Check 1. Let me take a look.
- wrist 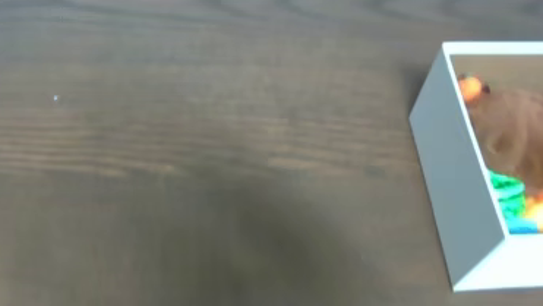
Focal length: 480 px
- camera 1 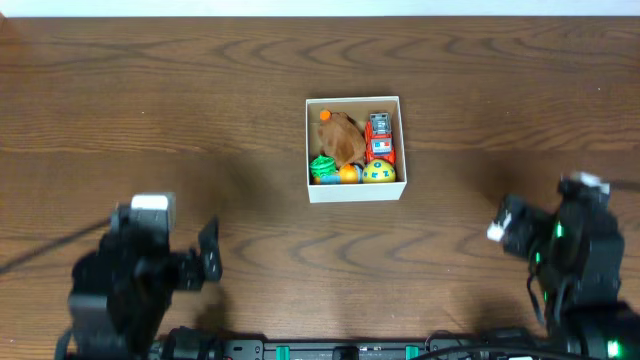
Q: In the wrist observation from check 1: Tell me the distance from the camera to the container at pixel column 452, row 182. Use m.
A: ~0.391 metres.
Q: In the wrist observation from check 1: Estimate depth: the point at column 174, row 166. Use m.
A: ~0.449 metres.
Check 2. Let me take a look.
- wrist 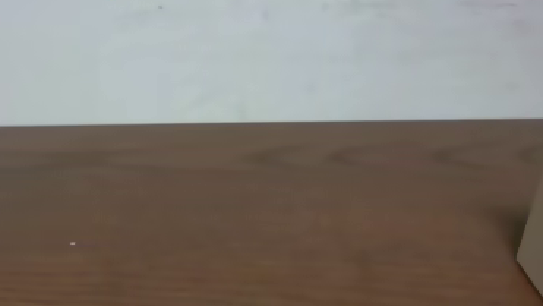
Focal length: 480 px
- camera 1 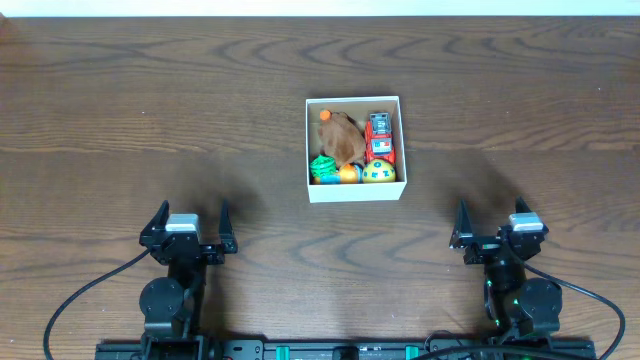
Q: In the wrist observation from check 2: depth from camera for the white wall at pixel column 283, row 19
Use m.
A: ~0.561 metres.
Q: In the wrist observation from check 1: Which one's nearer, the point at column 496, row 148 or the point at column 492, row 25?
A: The point at column 496, row 148.
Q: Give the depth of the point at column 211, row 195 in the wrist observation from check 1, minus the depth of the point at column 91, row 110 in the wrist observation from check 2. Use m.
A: -0.184 metres.
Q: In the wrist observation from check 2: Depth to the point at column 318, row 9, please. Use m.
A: ~0.554 metres.
